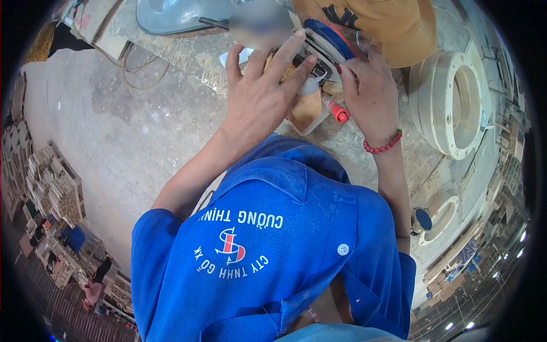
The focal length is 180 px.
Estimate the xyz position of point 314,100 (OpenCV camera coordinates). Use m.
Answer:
(0.084, -0.130, 0.291)

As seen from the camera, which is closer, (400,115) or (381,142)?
(381,142)

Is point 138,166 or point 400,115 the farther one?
point 138,166

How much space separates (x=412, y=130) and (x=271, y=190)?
47.7 centimetres

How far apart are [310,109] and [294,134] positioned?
3.35 inches

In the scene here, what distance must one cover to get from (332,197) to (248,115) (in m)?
0.135

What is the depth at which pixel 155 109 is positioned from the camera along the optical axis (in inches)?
42.70

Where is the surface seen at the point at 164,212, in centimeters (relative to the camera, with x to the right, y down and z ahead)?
(-14.6, 5.6, 21.1)

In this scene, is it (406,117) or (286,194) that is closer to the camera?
(286,194)

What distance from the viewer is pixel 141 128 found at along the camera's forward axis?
1134mm

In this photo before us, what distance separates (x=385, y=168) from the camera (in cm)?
20.1

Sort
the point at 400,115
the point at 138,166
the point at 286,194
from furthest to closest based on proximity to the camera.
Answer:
the point at 138,166, the point at 400,115, the point at 286,194

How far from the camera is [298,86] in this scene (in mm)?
199

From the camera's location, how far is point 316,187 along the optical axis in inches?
6.99

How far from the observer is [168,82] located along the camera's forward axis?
100.3 centimetres

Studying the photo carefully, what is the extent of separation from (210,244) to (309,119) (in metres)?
0.260

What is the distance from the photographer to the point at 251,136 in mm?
220

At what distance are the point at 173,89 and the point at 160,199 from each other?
112.9cm

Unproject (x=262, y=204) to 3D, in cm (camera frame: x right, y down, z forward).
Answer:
(-0.5, 2.9, 15.8)

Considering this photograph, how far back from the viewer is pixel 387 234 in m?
0.165

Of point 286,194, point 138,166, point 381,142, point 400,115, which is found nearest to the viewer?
point 286,194

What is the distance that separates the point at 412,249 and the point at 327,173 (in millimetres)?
837

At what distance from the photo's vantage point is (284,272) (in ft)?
0.440
